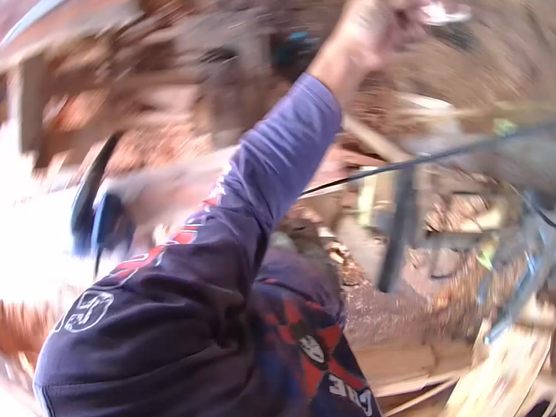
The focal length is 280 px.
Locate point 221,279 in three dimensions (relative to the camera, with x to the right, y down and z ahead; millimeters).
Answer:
(-47, 61, 233)

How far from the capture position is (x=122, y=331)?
0.14 meters

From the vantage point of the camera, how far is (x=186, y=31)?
1005 millimetres

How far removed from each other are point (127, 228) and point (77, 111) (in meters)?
0.94

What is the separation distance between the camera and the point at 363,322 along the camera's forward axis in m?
1.62

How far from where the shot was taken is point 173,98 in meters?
1.02

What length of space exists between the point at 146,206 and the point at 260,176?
0.48 metres

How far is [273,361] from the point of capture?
0.697 feet

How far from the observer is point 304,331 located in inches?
14.75

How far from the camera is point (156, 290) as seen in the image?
0.577ft

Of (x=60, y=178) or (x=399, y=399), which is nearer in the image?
(x=60, y=178)

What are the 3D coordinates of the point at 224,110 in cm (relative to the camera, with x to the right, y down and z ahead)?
(-17.7, -33.3, 90.9)

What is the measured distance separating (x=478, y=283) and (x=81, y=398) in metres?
2.21

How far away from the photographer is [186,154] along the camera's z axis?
134.5 centimetres

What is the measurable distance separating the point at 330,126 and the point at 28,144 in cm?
92.0

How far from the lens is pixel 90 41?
963 millimetres

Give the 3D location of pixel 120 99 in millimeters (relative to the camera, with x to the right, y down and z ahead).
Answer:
(-704, -492, 1067)

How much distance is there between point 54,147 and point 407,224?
5.281 feet

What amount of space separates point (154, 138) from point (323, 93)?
1.23 metres
